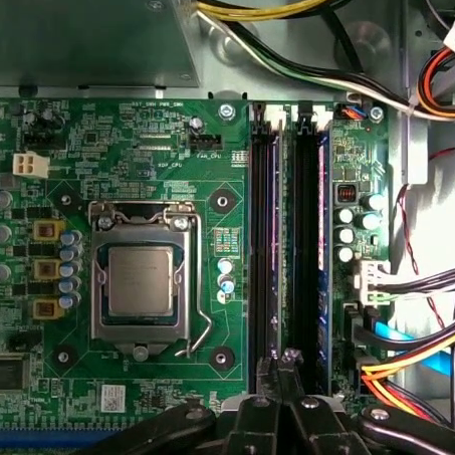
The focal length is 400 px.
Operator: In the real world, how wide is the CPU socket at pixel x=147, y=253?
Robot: 5 cm
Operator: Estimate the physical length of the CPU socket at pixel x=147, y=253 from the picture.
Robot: 7 cm
